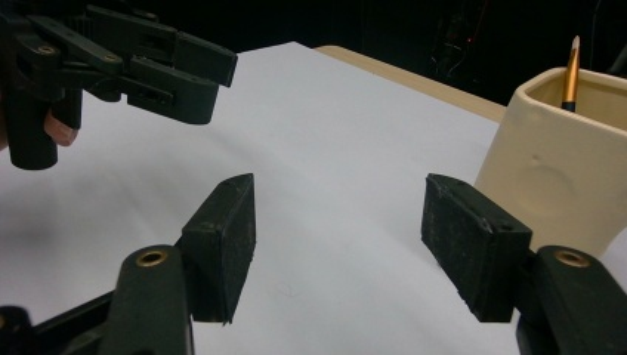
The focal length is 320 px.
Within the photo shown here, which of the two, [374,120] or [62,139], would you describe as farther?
[374,120]

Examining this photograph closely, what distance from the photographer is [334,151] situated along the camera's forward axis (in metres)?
0.328

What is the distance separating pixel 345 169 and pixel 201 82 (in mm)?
179

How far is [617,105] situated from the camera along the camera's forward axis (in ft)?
0.678

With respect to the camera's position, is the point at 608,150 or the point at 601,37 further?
the point at 601,37

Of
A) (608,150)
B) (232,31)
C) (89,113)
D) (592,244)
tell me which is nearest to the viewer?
(608,150)

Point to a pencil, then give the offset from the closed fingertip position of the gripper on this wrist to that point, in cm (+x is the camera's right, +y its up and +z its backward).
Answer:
(571,73), offset (16.1, 7.4, -9.7)

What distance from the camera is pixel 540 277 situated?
6.2cm

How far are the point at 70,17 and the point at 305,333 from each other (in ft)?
0.715

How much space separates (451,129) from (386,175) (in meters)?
0.127

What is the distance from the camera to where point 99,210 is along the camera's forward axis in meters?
0.255

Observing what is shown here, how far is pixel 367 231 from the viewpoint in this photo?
244 millimetres

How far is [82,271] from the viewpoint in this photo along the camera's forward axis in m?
0.212

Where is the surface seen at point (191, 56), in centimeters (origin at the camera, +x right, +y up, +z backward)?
(-7.7, 7.6, -20.2)

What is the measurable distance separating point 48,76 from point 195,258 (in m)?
0.116

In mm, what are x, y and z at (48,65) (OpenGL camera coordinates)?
(-105, 44, -126)

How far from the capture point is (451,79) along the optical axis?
1.913 metres

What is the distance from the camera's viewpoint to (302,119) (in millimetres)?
381
